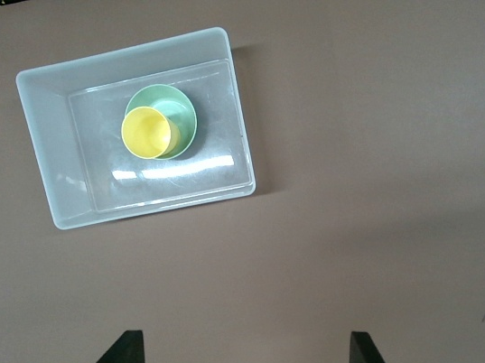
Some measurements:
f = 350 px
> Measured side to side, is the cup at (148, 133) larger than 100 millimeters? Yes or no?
No.
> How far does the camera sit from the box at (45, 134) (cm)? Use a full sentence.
Measured from the camera, the box at (45, 134) is 55 centimeters away.
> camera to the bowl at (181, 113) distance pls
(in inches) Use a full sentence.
From the viewpoint of this photo, the bowl at (181, 113) is 24 inches away.
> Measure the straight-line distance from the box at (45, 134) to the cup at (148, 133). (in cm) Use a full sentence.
The distance separating the box at (45, 134) and the cup at (148, 133) is roughly 17 centimeters.
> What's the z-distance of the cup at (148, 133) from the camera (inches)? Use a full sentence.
The distance between the lens and the cup at (148, 133) is 21 inches.
